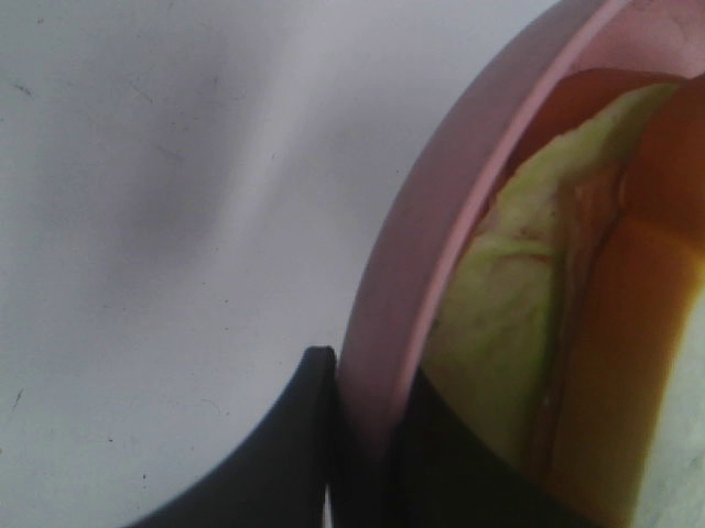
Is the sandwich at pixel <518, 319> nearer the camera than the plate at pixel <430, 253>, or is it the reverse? The sandwich at pixel <518, 319> and the plate at pixel <430, 253> differ in depth, and the closer of them is the plate.
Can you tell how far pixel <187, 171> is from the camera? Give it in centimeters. The camera sees pixel <187, 171> at a depth of 24.8 cm.
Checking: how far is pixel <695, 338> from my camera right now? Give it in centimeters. In this image, the depth of pixel <695, 338> is roughly 9.9 cm.
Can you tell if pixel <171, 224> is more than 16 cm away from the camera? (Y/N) Y
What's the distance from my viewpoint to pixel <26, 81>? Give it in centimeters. In this image, the depth of pixel <26, 81> is roughly 20.8 cm.
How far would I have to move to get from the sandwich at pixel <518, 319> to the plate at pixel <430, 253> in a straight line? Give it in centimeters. The actual distance between the sandwich at pixel <518, 319> and the plate at pixel <430, 253> is close to 4.1 cm.
